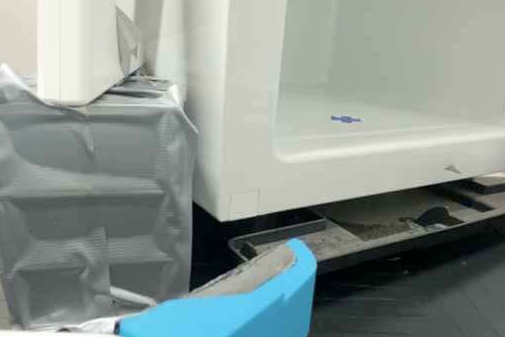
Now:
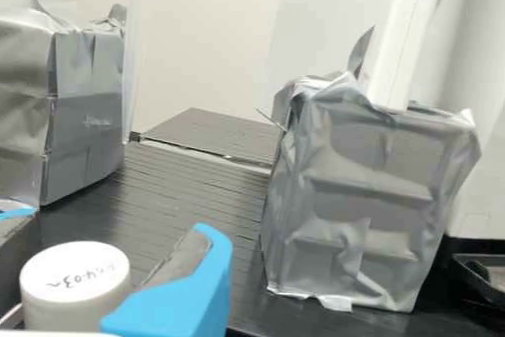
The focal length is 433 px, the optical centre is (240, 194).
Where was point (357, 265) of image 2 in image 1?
[107, 280]
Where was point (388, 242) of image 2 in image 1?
[134, 248]
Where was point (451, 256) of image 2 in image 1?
[228, 242]
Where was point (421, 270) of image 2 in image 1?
[182, 269]
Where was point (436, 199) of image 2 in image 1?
[167, 191]
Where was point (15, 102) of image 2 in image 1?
out of view
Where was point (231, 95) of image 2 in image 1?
hidden
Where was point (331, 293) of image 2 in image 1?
[90, 318]
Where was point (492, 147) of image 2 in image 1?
[232, 120]
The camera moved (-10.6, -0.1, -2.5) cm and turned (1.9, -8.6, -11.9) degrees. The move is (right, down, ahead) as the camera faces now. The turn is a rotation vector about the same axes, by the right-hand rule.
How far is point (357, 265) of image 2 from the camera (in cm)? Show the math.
Same point in image 1: (107, 280)
Lens distortion: small
Without the rotation = (107, 280) rotated by (-1.9, 8.6, 11.9) degrees = (159, 270)
Parallax in x = 159 - 357 = -198 px
Pixels from centre = 159 - 240 = -81 px
Depth = (focal length × move right - pixels from centre × move ahead) / parallax = (433 × (-10.6) - (-81) × (-2.5)) / (-198) = (-4589.8 - 202.5) / (-198) = -4792.3 / (-198) = 24.2 cm
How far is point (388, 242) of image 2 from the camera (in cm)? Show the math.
Same point in image 1: (134, 248)
Lens distortion: small
Without the rotation = (134, 248) rotated by (-1.9, 8.6, 11.9) degrees = (190, 245)
Parallax in x = 190 - 388 = -198 px
Pixels from centre = 190 - 240 = -50 px
Depth = (focal length × move right - pixels from centre × move ahead) / parallax = (433 × (-10.6) - (-50) × (-2.5)) / (-198) = (-4589.8 - 125) / (-198) = -4714.8 / (-198) = 23.8 cm
